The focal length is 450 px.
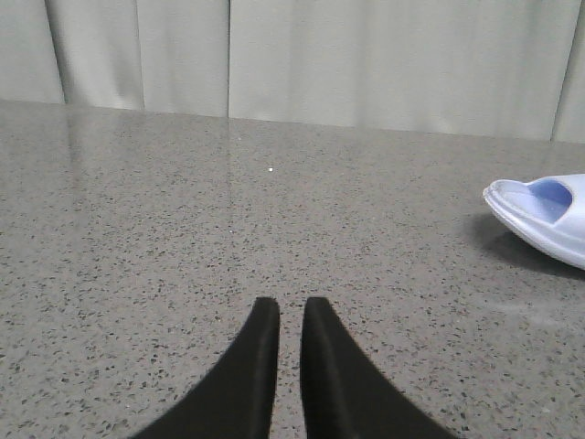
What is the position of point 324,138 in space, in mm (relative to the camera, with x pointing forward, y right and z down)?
(560, 39, -78)

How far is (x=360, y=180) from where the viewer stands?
439mm

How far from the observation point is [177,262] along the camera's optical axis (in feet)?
0.95

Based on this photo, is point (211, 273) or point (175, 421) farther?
point (211, 273)

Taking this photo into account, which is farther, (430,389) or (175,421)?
(430,389)

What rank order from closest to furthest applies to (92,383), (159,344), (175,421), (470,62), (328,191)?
(175,421), (92,383), (159,344), (328,191), (470,62)

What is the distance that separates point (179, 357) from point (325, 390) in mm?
159

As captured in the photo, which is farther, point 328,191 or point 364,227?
point 328,191

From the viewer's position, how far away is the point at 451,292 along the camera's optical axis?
27.5cm

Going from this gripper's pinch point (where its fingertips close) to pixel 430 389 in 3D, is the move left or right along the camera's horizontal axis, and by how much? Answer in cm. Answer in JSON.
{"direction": "right", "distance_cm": 6.3}

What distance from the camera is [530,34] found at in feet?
1.81

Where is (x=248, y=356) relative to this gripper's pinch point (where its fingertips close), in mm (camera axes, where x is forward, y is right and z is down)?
(-33, -8, -5)

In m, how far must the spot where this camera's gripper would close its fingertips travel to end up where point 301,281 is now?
0.16

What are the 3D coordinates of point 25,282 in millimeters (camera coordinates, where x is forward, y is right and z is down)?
(264, -155, 47)

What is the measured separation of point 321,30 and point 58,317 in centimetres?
46.0

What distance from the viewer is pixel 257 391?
0.07 m

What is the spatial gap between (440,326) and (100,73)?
558 millimetres

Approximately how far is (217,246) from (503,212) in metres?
0.20

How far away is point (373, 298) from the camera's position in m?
0.27

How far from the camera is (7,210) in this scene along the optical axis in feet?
1.13

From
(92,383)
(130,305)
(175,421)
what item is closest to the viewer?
(175,421)

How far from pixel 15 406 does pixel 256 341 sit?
0.514 feet

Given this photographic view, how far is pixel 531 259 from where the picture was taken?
31.5 centimetres

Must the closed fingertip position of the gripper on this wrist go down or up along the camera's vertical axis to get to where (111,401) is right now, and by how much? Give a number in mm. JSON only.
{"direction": "down", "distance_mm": 51}

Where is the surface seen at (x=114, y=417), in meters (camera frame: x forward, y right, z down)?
(0.185, -0.072, 0.088)

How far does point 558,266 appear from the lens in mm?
307

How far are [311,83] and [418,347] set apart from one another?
17.15 inches
